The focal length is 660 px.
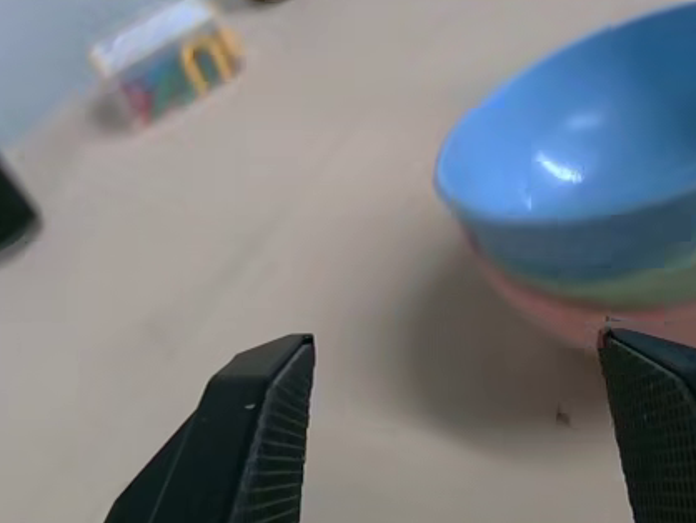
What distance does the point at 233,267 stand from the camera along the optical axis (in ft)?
1.32

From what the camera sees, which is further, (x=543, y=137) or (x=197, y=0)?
(x=197, y=0)

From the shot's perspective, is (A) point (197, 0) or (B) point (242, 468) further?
(A) point (197, 0)

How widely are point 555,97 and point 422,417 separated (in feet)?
0.47

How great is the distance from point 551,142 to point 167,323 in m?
0.23

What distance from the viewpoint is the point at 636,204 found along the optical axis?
16.6 cm

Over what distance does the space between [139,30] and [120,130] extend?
0.339ft

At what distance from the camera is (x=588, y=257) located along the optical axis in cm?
18.1

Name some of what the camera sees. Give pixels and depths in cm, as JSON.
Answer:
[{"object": "blue bowl", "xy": [663, 145], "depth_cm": 25.9}]

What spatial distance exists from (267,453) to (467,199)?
17.5cm

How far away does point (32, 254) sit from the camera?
531mm

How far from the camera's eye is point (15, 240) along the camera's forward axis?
50.1cm

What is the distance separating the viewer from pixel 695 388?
0.232 feet

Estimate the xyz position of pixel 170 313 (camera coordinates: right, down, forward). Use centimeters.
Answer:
(-10.2, 3.1, 39.3)

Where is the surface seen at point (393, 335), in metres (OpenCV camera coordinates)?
(0.021, 0.034, 0.300)

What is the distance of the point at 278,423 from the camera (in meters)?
0.08

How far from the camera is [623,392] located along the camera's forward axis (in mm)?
91

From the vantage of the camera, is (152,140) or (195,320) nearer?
(195,320)
